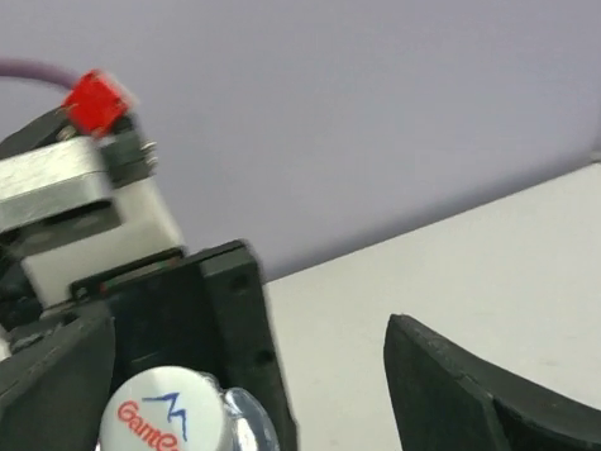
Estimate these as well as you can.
Operator: What's the straight-line gap from fingertip to the white cap at column 163, row 430, in centimetres?
Robot: 3.6
